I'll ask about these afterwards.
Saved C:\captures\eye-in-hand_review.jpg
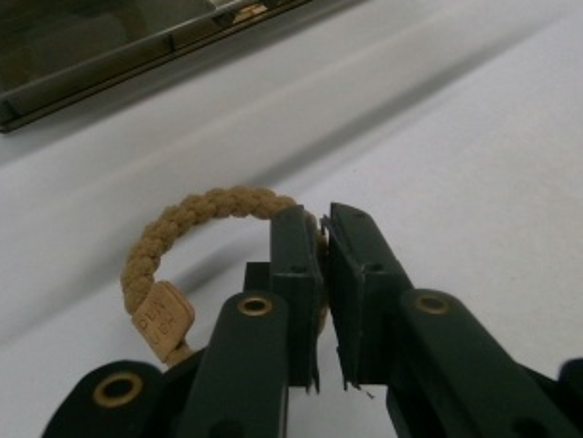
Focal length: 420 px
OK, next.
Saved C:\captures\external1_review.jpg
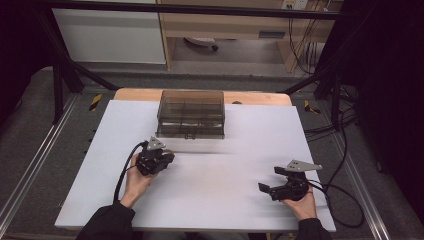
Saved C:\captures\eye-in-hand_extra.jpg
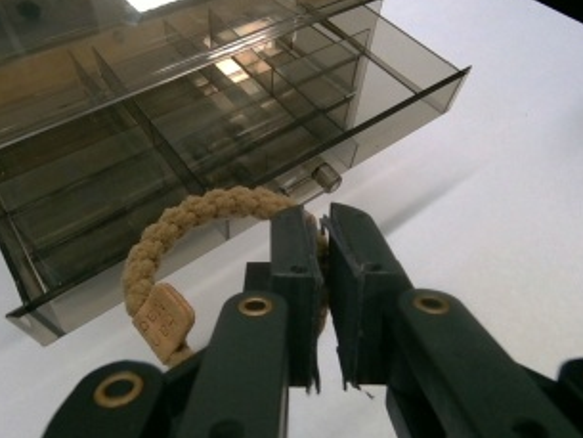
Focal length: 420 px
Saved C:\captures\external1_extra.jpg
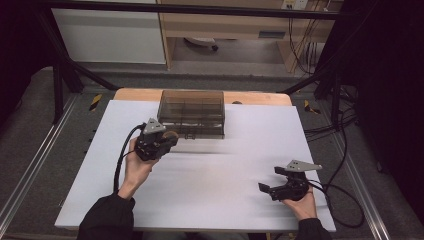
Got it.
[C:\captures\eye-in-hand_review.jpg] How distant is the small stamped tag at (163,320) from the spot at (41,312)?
7.0 cm.

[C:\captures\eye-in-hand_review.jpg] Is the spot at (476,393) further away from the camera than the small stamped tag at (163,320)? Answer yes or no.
No.

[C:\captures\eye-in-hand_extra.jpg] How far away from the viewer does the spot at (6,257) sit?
13.7 cm.

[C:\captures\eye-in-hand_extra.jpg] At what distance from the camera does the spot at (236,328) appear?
6.6 cm.

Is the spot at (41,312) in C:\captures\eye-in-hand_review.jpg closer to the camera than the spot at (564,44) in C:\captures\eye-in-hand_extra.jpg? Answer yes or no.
Yes.

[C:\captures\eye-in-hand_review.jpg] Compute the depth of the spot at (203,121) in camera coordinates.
17.8 cm.

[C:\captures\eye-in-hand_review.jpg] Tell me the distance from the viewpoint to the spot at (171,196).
15.9 cm.

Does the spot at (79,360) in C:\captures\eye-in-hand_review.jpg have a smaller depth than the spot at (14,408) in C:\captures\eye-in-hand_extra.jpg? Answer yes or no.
Yes.

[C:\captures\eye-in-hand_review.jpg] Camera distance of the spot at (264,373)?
5.6 cm.

